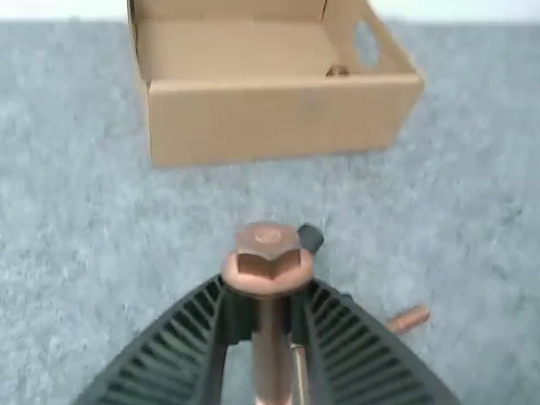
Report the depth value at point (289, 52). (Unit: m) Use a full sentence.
Relative to the camera, point (289, 52) sits at a depth of 0.456 meters.

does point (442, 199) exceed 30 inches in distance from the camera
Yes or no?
no

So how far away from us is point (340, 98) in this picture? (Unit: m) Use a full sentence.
Point (340, 98) lies at roughly 0.330 meters from the camera.

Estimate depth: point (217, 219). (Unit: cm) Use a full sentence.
Measured from the camera, point (217, 219) is 32.0 centimeters away.

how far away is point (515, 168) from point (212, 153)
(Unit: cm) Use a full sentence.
The direct distance between point (212, 153) and point (515, 168) works out to 25.2 centimeters.

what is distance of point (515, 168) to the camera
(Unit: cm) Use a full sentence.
Relative to the camera, point (515, 168) sits at a depth of 40.0 centimeters.

